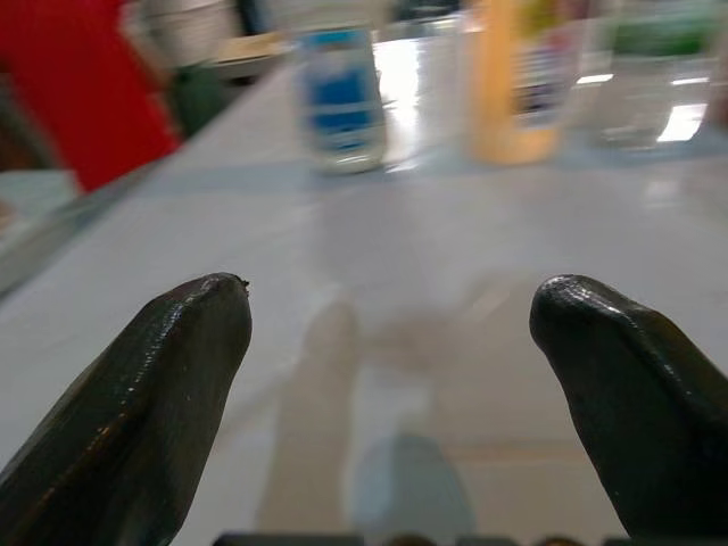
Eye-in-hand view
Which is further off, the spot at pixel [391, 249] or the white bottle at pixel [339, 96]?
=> The white bottle at pixel [339, 96].
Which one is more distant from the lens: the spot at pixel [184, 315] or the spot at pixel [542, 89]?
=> The spot at pixel [542, 89].
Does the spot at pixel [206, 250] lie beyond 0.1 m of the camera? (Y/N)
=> Y.
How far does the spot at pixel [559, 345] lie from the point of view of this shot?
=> 0.092 m.
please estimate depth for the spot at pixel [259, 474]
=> 0.138 m.
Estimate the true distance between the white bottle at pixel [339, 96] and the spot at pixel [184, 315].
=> 0.220 m.
